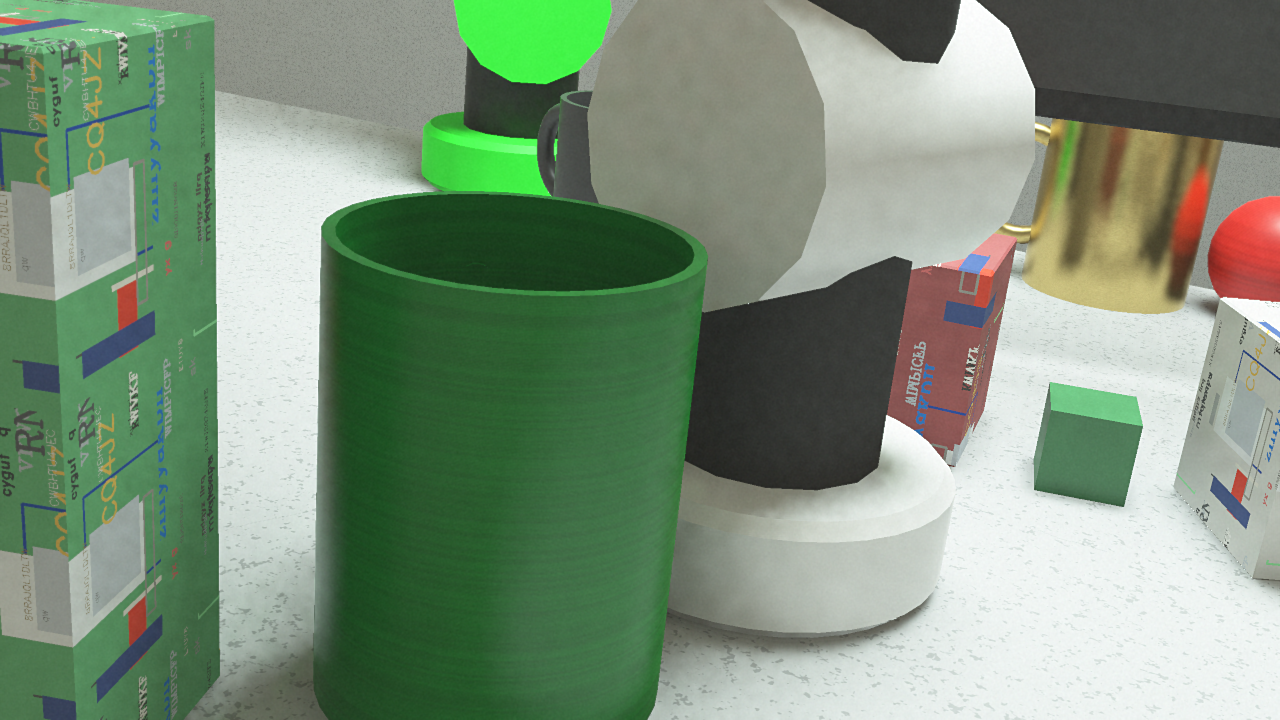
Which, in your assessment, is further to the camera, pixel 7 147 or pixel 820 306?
pixel 820 306

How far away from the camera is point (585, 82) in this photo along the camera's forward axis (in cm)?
354.7

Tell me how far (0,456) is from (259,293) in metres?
0.364

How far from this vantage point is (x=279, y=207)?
742 millimetres

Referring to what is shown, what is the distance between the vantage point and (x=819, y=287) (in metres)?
0.355

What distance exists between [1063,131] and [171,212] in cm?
54.3

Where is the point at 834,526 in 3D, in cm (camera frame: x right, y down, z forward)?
(5.1, 4.4, 36.0)

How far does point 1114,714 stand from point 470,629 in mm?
172

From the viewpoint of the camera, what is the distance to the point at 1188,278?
71.8cm

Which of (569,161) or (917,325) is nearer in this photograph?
(917,325)

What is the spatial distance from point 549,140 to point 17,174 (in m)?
0.532

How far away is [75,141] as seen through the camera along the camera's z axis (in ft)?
0.761

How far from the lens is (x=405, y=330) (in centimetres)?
27.1

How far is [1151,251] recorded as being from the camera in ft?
2.283

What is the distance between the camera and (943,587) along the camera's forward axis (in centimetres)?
40.6

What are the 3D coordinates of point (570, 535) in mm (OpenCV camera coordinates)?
(-14, 36, 285)

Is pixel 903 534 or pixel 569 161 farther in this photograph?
pixel 569 161
